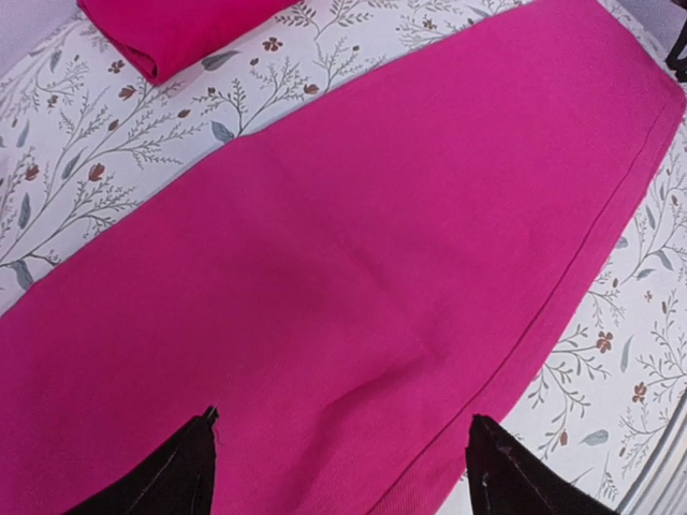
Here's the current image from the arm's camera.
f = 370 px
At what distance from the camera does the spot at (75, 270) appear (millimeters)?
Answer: About 196 millimeters.
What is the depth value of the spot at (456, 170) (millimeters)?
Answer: About 236 millimeters.
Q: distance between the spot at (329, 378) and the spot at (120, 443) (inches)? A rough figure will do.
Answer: About 5 inches.
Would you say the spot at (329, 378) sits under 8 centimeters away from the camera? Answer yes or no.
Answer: No.
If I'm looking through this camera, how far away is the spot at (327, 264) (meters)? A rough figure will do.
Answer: About 0.21 meters.
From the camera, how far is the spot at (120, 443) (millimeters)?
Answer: About 174 millimeters.
